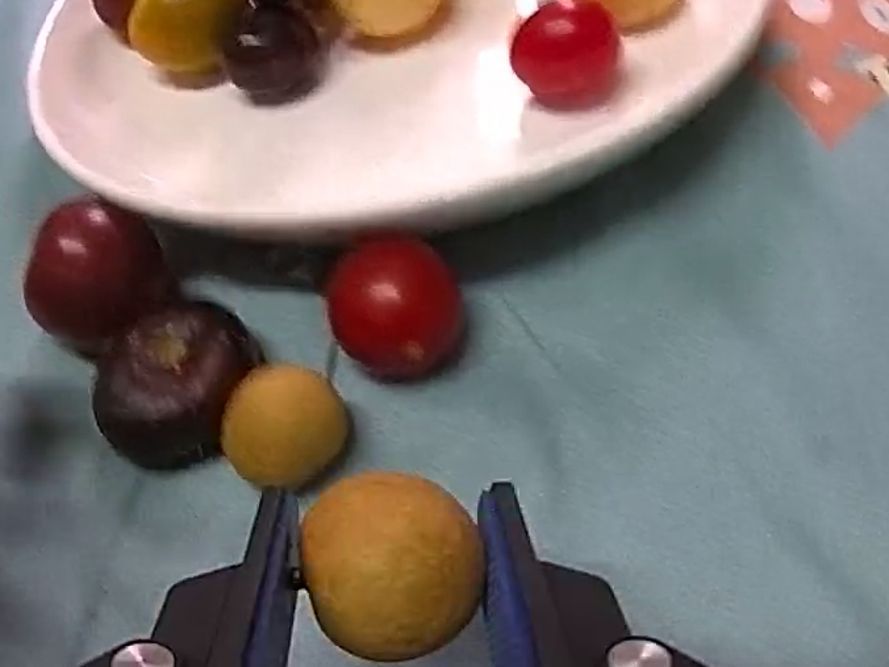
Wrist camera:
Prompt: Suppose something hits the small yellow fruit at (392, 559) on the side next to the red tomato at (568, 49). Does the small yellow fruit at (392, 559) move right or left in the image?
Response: left

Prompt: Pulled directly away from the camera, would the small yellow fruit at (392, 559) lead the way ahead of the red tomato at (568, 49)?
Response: no

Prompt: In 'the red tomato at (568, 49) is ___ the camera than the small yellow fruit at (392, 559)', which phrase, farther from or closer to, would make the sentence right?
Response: farther from

